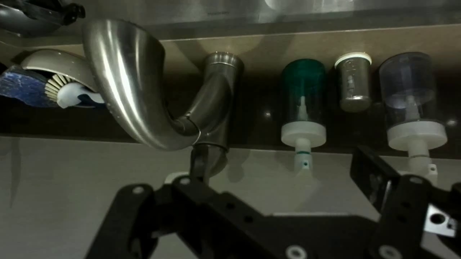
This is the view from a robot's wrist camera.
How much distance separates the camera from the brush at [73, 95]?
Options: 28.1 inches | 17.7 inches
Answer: 17.7 inches
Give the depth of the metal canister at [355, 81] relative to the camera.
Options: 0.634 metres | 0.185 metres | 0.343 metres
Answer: 0.343 metres
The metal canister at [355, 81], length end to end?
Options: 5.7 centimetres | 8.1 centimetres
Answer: 8.1 centimetres
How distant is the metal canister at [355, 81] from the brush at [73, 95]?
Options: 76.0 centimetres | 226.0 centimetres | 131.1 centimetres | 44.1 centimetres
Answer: 44.1 centimetres
